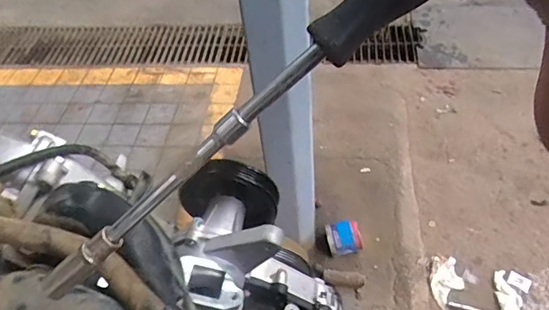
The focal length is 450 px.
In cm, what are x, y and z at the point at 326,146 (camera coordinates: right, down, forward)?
(25.3, -4.1, 219.6)

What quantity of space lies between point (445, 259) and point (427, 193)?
0.315 m

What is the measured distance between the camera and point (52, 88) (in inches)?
103.79

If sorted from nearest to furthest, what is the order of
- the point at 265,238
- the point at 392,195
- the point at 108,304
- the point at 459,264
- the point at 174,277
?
1. the point at 108,304
2. the point at 174,277
3. the point at 265,238
4. the point at 459,264
5. the point at 392,195

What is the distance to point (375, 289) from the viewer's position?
1.603 m

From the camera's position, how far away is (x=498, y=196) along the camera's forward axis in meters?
1.851

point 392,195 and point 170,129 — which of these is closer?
point 392,195

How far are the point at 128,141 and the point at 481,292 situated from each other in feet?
5.736

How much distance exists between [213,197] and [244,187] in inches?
1.72

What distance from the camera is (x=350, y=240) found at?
163.8cm

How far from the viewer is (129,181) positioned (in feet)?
1.612

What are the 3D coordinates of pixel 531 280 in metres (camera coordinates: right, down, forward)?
(0.917, 0.445, 1.606)

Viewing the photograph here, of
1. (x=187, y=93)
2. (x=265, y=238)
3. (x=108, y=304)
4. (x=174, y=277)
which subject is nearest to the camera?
(x=108, y=304)

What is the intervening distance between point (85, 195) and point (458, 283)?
157.4cm

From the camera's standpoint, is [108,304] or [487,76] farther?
[487,76]

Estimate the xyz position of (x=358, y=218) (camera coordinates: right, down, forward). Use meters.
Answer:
(0.341, 0.257, 1.817)

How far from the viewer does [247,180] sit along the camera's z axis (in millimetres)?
463

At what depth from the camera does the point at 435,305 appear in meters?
1.578

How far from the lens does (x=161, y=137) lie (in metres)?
2.193

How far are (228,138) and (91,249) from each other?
0.299 feet

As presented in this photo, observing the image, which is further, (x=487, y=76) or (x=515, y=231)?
(x=487, y=76)

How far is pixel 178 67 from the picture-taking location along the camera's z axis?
271.1cm

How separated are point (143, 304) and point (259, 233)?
129mm
